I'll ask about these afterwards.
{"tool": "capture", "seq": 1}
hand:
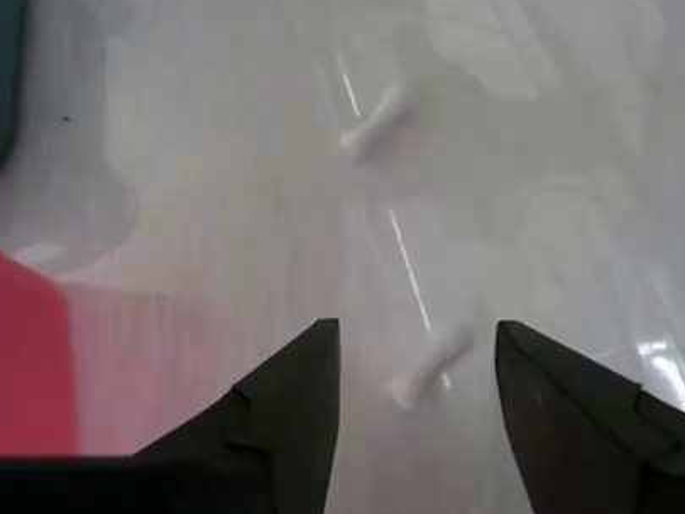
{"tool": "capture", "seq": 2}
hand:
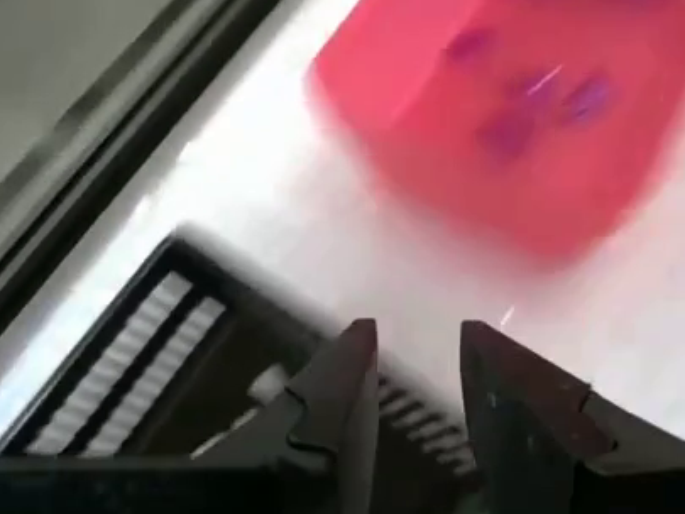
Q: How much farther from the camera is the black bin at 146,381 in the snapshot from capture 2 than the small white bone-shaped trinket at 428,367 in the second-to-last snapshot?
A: 8.7 cm.
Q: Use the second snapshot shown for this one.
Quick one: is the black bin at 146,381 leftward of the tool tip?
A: Yes.
